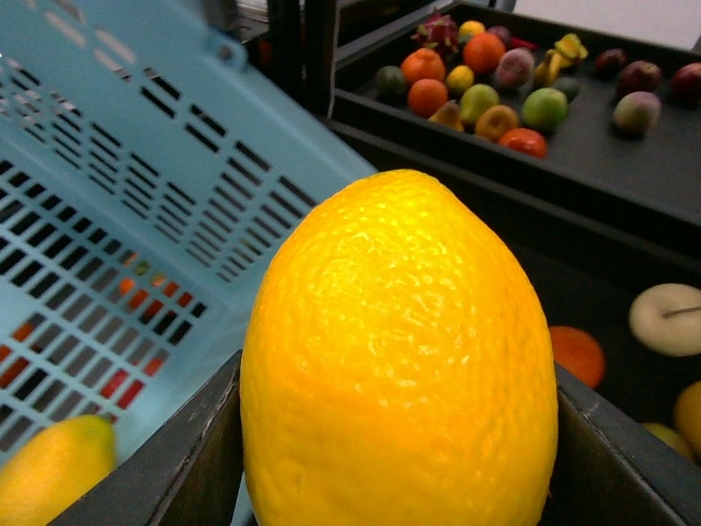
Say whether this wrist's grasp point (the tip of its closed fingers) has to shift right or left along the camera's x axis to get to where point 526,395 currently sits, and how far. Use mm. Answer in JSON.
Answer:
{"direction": "right", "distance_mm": 20}

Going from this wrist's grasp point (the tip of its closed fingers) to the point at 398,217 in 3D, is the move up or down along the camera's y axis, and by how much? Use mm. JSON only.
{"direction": "up", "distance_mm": 31}

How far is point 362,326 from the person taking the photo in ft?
0.216

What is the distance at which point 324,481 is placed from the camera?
63 millimetres

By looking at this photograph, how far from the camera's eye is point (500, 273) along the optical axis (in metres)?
0.076

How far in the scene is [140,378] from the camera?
31.7cm

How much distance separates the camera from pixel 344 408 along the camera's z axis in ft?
0.206

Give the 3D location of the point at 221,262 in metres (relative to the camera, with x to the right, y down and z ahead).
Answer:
(-0.097, -0.005, 0.329)

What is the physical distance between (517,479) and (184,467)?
50 millimetres

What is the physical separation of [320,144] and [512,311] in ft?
0.555

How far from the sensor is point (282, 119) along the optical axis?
0.703ft

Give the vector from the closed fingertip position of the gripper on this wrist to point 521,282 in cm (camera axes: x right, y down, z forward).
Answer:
(2.4, -2.0, -2.0)

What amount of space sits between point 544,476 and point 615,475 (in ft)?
0.034

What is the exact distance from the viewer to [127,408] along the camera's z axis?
0.308m

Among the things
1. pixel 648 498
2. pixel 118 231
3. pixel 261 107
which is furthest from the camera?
pixel 118 231

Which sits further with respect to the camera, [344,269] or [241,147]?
[241,147]

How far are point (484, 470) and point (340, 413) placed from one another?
0.073ft

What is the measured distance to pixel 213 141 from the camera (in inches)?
9.44

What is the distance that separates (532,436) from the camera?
6.7cm

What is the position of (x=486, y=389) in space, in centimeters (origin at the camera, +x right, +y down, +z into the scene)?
(2.0, 1.8, 6.5)

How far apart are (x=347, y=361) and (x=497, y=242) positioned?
0.127 ft

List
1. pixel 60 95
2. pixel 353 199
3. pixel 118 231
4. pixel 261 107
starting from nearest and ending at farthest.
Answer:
pixel 353 199
pixel 261 107
pixel 60 95
pixel 118 231

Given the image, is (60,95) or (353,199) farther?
(60,95)

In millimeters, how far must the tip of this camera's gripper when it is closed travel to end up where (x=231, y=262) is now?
244

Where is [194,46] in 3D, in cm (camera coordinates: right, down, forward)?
(-7.1, -10.1, 19.8)

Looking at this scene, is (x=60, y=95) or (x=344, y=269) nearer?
(x=344, y=269)

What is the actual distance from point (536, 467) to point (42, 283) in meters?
0.360
